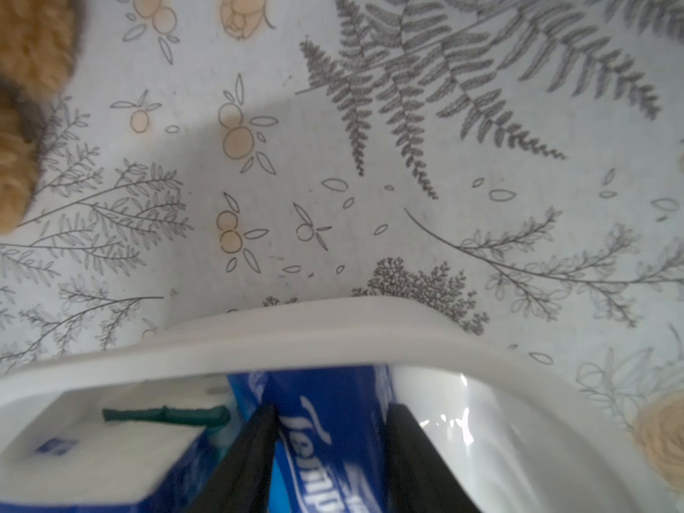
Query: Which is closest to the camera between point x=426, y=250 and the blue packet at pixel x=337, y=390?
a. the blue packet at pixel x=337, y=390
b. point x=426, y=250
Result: a.
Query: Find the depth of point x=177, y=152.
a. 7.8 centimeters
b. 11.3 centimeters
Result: b.
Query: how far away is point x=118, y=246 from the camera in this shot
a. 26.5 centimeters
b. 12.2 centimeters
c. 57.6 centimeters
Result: b.
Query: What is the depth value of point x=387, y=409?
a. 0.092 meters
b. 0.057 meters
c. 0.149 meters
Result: a.
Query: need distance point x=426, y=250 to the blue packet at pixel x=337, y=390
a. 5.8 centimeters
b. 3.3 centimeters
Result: a.
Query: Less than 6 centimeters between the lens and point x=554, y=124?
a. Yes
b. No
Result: b.
